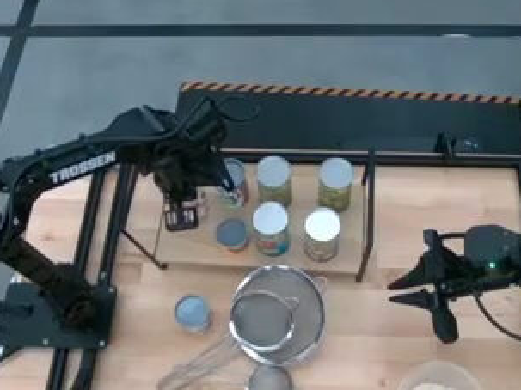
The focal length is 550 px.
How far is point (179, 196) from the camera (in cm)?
93.6
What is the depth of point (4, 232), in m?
0.684
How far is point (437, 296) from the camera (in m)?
0.856
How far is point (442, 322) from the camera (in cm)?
81.8
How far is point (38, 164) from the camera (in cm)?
69.2
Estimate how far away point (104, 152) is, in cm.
73.1
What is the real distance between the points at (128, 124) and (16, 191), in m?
0.173
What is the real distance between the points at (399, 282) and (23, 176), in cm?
57.2
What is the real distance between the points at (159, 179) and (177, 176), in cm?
3.7
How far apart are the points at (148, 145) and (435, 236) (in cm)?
46.8
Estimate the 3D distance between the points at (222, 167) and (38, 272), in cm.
33.0
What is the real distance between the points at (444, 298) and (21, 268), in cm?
63.5
